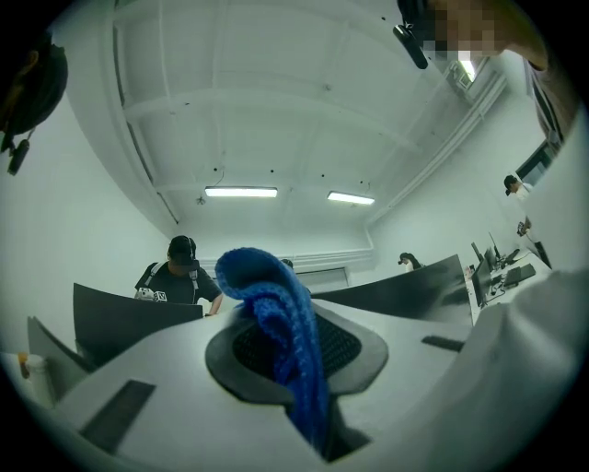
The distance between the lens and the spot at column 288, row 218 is 3.64m.
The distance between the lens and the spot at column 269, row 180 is 2.69m.
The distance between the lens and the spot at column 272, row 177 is 2.66m.
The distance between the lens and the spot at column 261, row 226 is 3.45m.
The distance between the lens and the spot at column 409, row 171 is 2.60m.
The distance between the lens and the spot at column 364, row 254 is 3.85m.
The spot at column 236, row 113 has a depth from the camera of 1.53m.
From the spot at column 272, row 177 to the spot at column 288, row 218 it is 1.25m.
